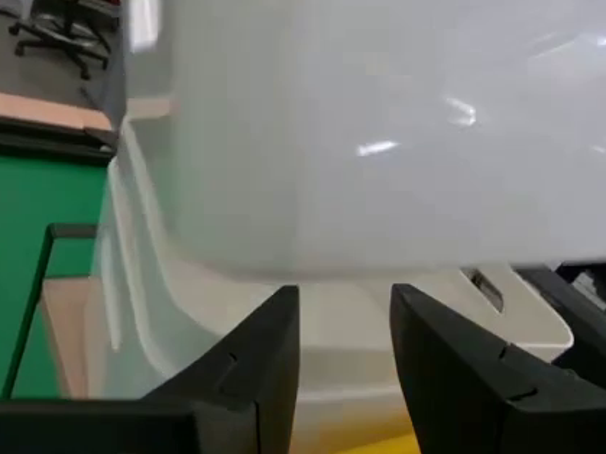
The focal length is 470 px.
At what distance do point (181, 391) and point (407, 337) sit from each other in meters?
0.05

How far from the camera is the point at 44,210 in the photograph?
1.643 feet

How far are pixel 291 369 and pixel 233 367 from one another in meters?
0.02

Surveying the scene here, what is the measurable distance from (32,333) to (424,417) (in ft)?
0.80

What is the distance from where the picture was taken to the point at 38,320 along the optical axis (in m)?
0.25

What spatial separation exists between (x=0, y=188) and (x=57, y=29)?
3.25m

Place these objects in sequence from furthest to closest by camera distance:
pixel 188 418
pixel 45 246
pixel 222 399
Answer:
pixel 45 246 > pixel 222 399 > pixel 188 418

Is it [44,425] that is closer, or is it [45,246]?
[44,425]

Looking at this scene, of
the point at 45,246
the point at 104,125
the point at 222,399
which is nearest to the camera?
the point at 222,399

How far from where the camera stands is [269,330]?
0.08m

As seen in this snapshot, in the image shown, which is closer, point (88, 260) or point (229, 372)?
point (229, 372)

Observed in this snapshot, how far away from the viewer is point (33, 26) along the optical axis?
299.0 cm

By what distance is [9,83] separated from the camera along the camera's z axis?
8.064ft

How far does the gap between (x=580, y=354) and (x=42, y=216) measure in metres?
2.22

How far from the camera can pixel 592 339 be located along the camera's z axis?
6.705ft

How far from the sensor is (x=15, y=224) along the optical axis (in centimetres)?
46.4

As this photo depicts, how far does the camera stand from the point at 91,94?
282.4cm

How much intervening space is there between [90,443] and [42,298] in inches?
9.04

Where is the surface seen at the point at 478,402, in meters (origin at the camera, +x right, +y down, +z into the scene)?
(0.024, 0.024, 0.065)

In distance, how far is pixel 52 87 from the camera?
8.774 feet

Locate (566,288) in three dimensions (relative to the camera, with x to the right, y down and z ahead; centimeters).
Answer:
(142.0, 33.3, 252.3)

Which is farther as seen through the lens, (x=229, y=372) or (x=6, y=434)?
(x=229, y=372)

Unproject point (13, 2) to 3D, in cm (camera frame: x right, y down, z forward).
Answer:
(-198.1, -153.8, 312.5)
